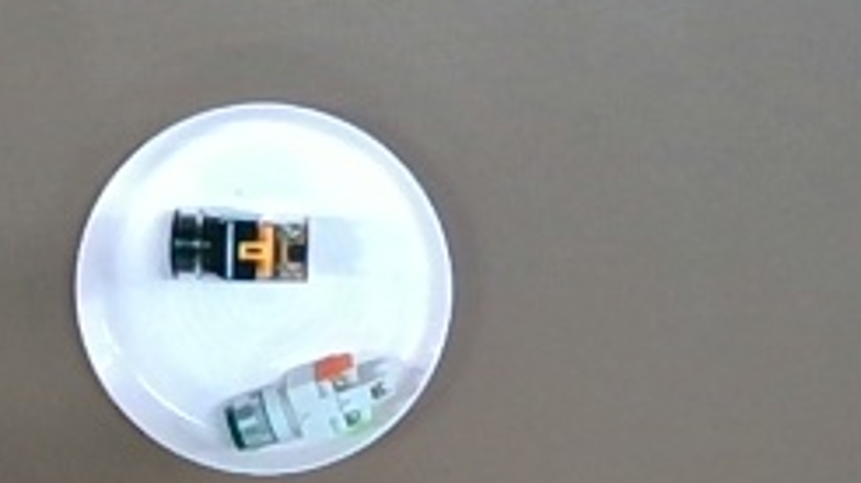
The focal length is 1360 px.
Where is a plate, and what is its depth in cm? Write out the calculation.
Pixel: (173, 341)
Edge pixels: (78, 290), (449, 290)
Apparent size = 449 - 78 = 371 px
Actual size ≈ 18.3 cm
Depth = focal length × actual size / apparent size = 1360 × 18.3 / 371 = 67.1 cm
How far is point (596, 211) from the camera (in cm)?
67.6
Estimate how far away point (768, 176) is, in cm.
67.2
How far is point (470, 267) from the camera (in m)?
0.681
